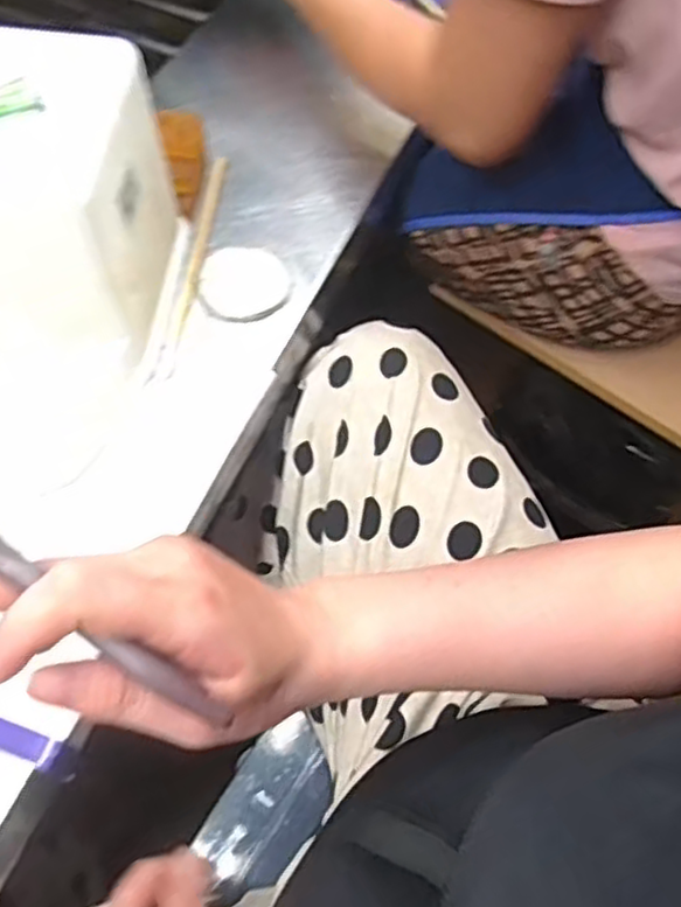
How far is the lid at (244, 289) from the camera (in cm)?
61.9
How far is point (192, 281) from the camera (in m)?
0.623
